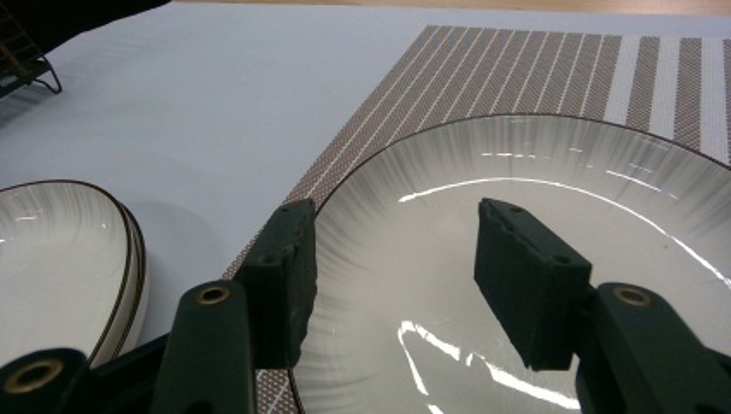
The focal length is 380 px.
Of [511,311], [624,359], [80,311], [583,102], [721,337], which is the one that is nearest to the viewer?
[624,359]

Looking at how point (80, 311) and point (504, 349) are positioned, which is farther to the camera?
point (80, 311)

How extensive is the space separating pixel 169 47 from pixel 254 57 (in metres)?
0.128

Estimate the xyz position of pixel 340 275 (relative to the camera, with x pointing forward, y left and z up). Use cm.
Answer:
(16.3, 1.0, -3.0)

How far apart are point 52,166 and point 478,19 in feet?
1.223

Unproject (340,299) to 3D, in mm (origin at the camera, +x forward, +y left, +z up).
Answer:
(157, 10, -39)

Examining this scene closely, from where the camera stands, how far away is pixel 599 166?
17.4 centimetres

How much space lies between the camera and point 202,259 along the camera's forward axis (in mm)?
203

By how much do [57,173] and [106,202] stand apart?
14.2cm

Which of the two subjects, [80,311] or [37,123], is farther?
[37,123]

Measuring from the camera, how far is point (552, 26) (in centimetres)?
29.7

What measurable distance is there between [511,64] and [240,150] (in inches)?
8.07

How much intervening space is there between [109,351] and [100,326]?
1.81 inches

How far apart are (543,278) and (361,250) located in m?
0.111

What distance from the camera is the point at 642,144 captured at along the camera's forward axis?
0.163 meters

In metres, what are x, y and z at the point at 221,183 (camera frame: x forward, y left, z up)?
(0.243, 0.093, 0.014)

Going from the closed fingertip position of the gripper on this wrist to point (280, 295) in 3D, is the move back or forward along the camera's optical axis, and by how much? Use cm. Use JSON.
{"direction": "back", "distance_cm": 4.2}

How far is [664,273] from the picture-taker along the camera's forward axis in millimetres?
147

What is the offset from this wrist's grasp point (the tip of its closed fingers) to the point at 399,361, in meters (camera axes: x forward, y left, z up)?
(0.031, -0.004, -0.053)

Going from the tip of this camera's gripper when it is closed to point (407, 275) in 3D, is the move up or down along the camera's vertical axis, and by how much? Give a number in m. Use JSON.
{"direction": "down", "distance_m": 0.024}

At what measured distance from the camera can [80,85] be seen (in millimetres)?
388

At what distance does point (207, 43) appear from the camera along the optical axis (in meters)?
0.401

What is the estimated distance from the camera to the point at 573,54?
267mm

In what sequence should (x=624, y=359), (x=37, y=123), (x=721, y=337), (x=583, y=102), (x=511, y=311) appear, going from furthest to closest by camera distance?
(x=37, y=123) > (x=583, y=102) > (x=721, y=337) > (x=511, y=311) > (x=624, y=359)

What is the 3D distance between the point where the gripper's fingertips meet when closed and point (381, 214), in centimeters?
7.1

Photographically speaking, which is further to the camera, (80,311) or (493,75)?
(493,75)

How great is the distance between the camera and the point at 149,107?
0.330m
